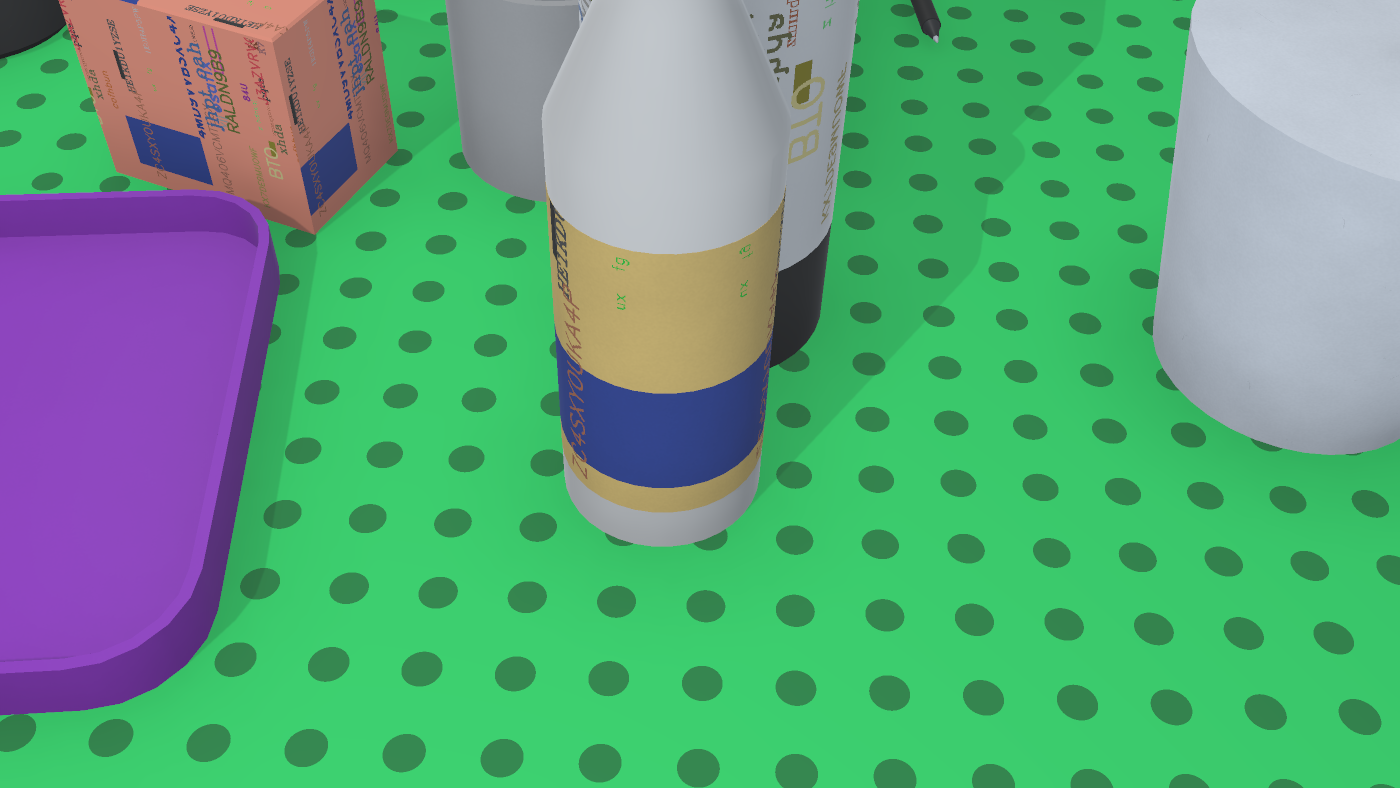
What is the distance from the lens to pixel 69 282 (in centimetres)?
44.7

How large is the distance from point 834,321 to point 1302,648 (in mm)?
169

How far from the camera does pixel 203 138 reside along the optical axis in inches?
18.11

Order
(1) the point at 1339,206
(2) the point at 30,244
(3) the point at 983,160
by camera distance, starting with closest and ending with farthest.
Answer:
(1) the point at 1339,206
(2) the point at 30,244
(3) the point at 983,160

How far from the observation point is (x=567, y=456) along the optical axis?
15.02 inches

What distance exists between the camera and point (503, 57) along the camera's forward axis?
449 mm

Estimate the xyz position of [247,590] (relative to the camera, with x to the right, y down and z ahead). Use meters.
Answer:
(-0.121, 0.052, 0.369)

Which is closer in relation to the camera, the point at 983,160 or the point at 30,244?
the point at 30,244

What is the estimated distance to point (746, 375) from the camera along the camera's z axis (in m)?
0.35

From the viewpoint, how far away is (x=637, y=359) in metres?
0.33

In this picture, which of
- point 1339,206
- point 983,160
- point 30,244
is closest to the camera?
point 1339,206

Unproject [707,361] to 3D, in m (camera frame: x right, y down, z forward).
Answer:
(0.002, -0.008, 0.334)

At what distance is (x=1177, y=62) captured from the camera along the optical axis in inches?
22.17

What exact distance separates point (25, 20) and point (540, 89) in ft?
0.75

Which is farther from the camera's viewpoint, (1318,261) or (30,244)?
(30,244)

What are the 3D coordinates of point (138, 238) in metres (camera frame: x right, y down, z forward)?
(-0.188, -0.052, 0.463)

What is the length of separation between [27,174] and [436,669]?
0.869 ft

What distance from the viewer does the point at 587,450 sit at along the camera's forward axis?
36.6cm

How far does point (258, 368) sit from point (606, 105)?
18.0 centimetres

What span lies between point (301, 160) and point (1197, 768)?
322 millimetres

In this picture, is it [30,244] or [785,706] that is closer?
[785,706]

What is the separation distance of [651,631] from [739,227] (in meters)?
0.12

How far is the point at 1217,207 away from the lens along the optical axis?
37.4 centimetres
